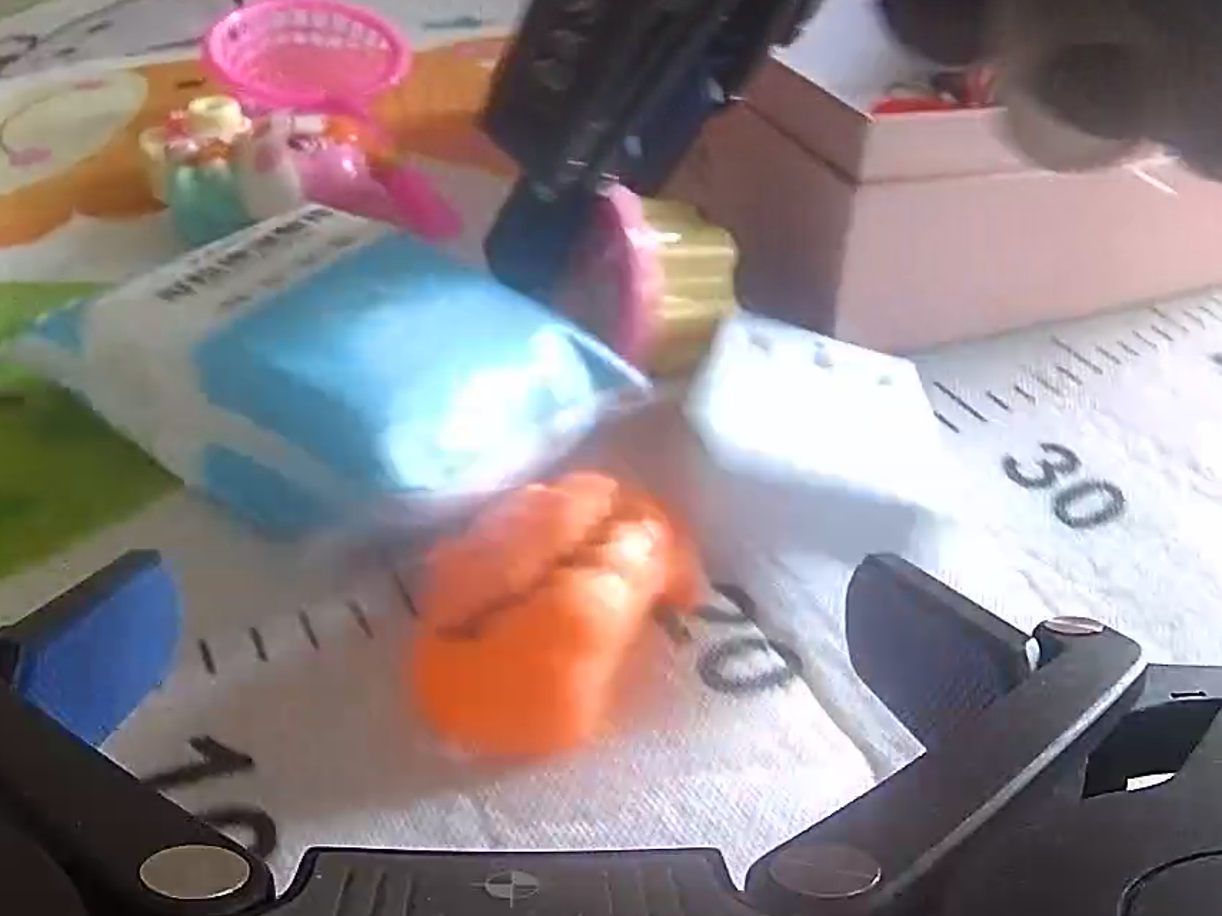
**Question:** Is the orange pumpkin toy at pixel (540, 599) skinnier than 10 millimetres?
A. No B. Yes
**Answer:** A.

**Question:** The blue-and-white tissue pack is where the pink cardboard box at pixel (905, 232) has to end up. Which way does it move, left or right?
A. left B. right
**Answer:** A.

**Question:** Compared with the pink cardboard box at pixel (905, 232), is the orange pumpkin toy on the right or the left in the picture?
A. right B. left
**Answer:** B.

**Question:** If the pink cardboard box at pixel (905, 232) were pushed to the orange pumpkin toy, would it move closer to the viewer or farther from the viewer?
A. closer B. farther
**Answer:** A.

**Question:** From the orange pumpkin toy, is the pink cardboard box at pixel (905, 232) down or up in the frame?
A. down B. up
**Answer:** B.

